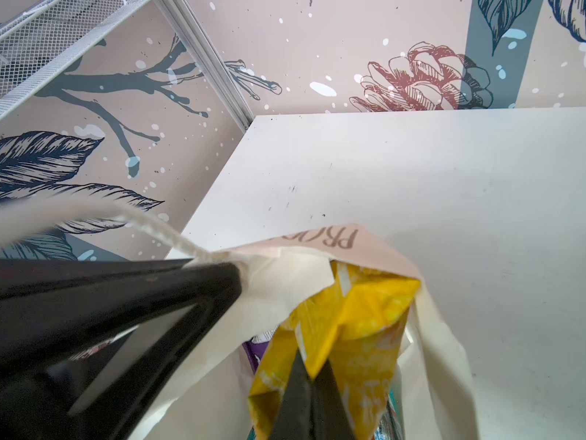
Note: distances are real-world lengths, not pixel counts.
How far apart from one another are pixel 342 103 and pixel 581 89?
1.317ft

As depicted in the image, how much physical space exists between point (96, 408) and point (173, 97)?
0.636 metres

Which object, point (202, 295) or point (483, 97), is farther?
point (483, 97)

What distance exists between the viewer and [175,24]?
554 mm

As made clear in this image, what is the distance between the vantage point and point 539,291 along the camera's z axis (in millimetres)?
266

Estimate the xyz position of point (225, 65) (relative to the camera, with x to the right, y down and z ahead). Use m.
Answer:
(-0.168, -0.367, 0.634)

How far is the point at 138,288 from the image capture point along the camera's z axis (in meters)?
0.077

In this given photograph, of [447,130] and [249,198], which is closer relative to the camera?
[447,130]

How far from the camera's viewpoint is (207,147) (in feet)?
2.246

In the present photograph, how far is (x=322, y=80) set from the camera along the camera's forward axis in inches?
21.51

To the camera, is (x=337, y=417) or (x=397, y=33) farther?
(x=397, y=33)

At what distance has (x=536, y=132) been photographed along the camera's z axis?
0.356 metres

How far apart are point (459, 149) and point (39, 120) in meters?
0.697

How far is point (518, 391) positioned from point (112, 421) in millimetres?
343

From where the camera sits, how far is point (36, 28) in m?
0.381

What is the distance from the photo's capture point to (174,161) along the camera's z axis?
2.033ft

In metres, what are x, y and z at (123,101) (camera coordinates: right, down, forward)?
(-0.335, -0.222, 0.518)
